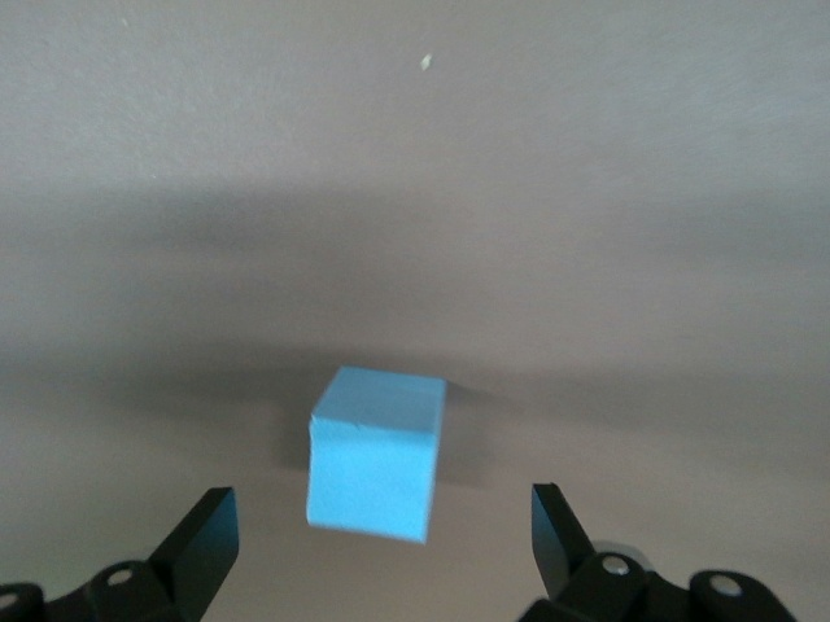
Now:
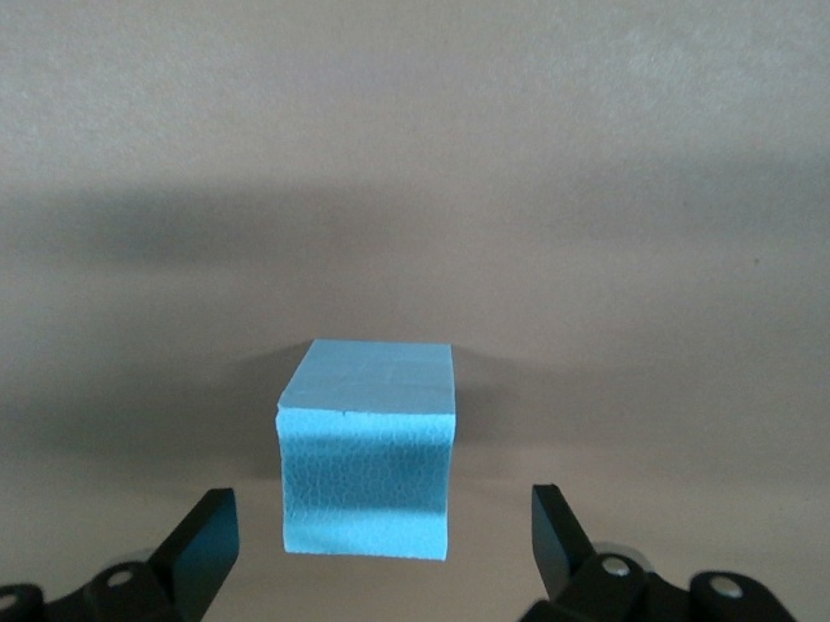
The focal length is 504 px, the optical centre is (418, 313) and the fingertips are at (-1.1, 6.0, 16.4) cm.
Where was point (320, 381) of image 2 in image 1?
[343, 399]
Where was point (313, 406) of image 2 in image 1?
[336, 418]
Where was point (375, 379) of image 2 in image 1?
[383, 401]
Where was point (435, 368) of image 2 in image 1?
[428, 397]
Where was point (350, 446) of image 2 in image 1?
[363, 450]
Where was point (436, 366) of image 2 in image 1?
[429, 395]
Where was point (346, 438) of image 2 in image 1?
[360, 444]
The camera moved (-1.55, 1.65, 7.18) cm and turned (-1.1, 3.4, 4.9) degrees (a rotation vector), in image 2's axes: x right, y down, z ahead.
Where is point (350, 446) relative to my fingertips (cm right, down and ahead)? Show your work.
Match in image 1: (363, 450)
Lens distortion: small
Without the rotation = (363, 450) rotated by (1.1, -3.4, -4.9) degrees = (344, 446)
Disparity in x = 344 - 350 = -6 px, too small to triangulate
Estimated depth: about 15.3 cm
Right of the camera = (x - centre x) * depth / focal length = (350 - 418) * 15.3 / 504 = -2.1 cm
Down from the camera = (y - centre y) * depth / focal length = (446 - 313) * 15.3 / 504 = 4.0 cm
Offset = (right, down, depth) - fingertips = (-2.1, 4.0, 15.3) - (-1.1, 6.0, 16.4) = (-1.0, -2.0, -1.1) cm
Between the fingers? no
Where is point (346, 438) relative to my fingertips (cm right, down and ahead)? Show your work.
Match in image 1: (360, 444)
Lens distortion: small
Without the rotation = (360, 444) rotated by (1.1, -3.4, -4.9) degrees = (341, 440)
Disparity in x = 341 - 346 = -5 px, too small to triangulate
Estimated depth: about 15.2 cm
Right of the camera = (x - centre x) * depth / focal length = (346 - 418) * 15.2 / 504 = -2.2 cm
Down from the camera = (y - centre y) * depth / focal length = (438 - 313) * 15.2 / 504 = 3.8 cm
Offset = (right, down, depth) - fingertips = (-2.2, 3.8, 15.2) - (-1.1, 6.0, 16.4) = (-1.1, -2.2, -1.2) cm
Between the fingers? no
